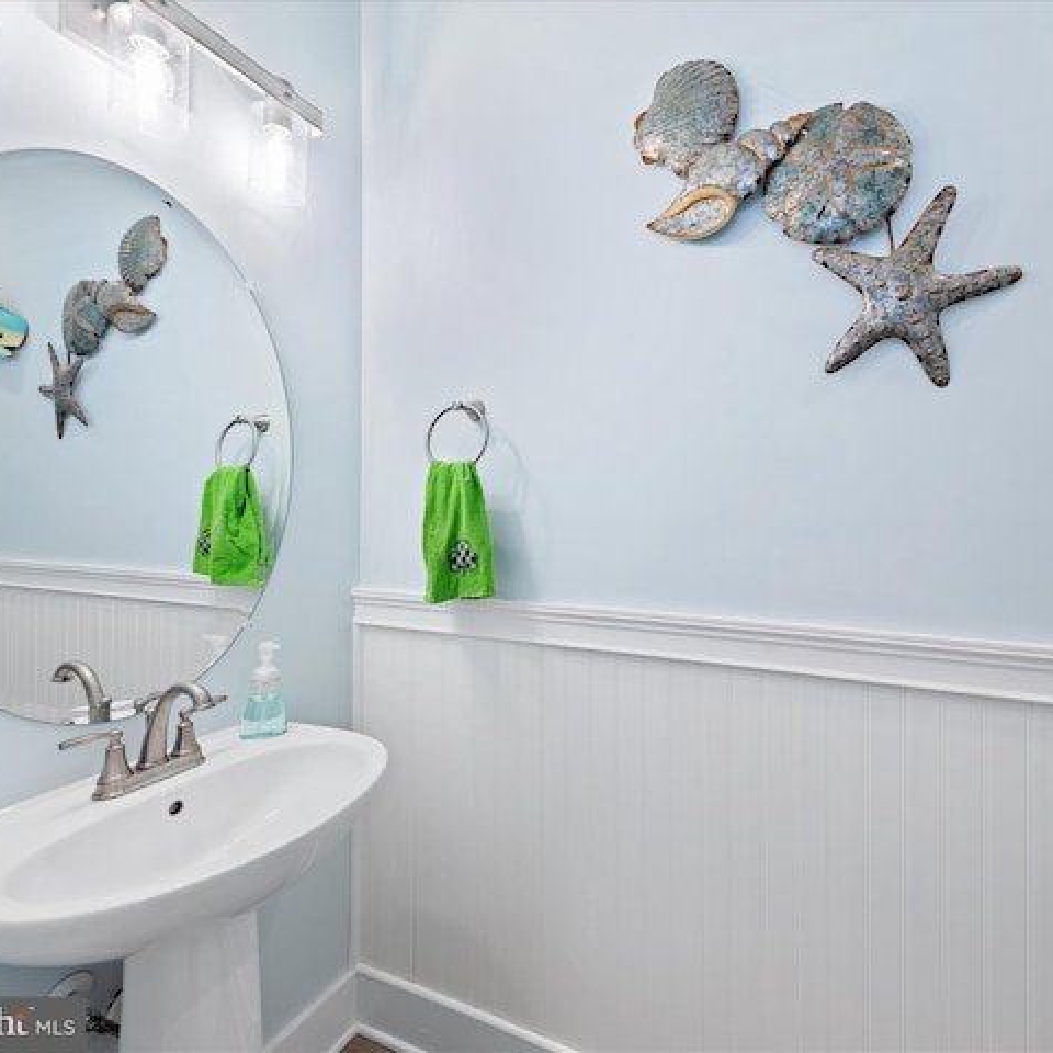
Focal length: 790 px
From where the picture was taken, the chrome faucet at <152, 742> is about 108.1 cm away.
Measured from the camera, the point at <273, 415> is 130.2 cm away.
From where the picture was taken, the glass light shade at <277, 154> is about 127.2 cm away.
